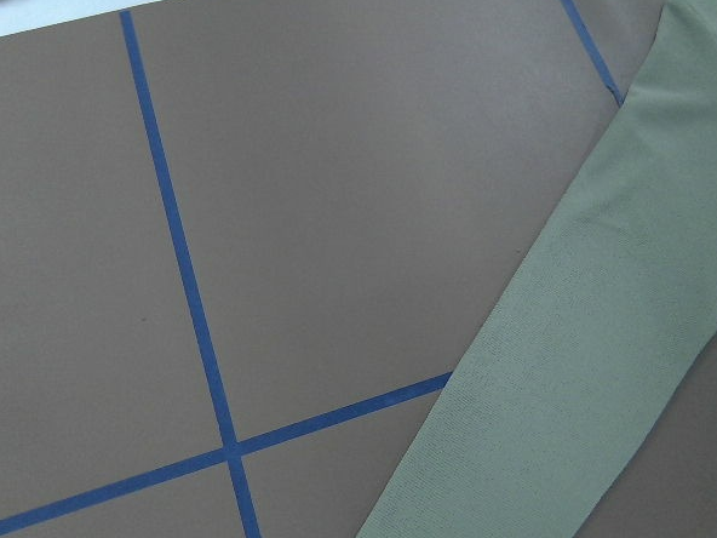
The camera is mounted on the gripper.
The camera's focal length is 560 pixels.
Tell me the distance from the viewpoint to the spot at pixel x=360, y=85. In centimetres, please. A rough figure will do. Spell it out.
Fifty centimetres

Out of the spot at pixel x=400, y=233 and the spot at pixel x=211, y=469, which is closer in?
The spot at pixel x=211, y=469

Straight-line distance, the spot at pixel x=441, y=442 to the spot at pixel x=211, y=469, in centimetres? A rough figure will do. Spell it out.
Seventeen centimetres

